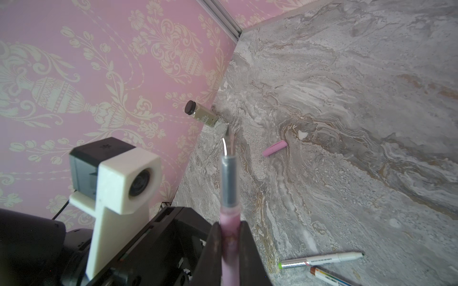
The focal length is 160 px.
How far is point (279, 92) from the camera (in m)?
0.406
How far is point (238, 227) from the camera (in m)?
0.086
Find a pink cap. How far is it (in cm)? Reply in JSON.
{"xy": [274, 148], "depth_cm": 35.4}
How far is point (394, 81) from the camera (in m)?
0.253
